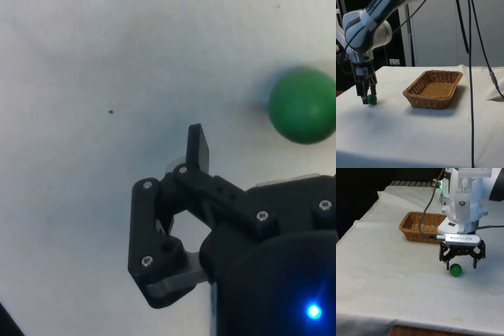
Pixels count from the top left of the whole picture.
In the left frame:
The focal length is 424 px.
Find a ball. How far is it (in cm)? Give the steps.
Pixel: (306, 106)
Edges: (291, 140), (319, 70)
Apparent size = √((319 - 291)² + (140 - 70)²) = 75 px
Physical size ≈ 4.1 cm
Distance = focal length · physical size / apparent size = 424 · 4.1 / 75 = 23.2 cm
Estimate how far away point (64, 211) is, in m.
0.347
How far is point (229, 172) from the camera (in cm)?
31.2
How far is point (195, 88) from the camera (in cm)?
26.5
